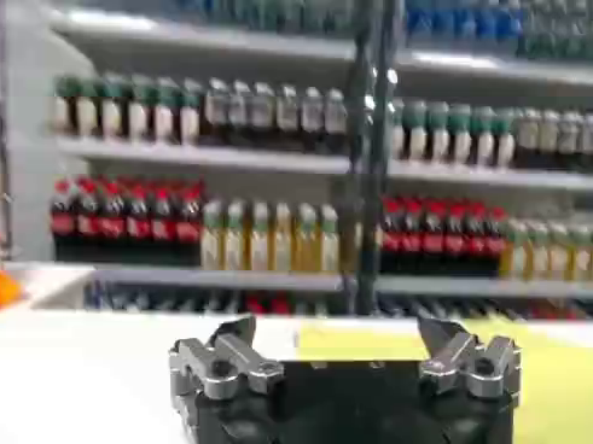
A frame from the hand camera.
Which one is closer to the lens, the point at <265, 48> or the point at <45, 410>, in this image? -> The point at <45, 410>.
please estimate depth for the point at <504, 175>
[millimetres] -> About 970mm.
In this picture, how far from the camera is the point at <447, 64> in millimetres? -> About 948mm.
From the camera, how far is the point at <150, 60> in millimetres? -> About 1052mm.
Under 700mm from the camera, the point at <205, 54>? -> Nope.
